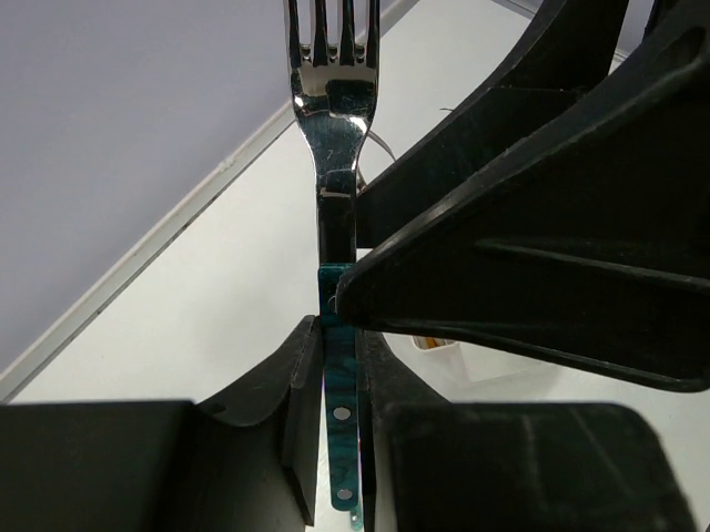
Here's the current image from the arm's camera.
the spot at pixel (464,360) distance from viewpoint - 50.9 centimetres
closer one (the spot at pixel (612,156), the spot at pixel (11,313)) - The spot at pixel (612,156)
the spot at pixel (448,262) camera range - 9.6 centimetres
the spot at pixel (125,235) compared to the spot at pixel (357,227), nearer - The spot at pixel (357,227)
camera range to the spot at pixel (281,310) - 56.0 centimetres
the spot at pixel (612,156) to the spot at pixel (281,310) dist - 50.7 centimetres
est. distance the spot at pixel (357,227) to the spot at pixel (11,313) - 58.1 centimetres
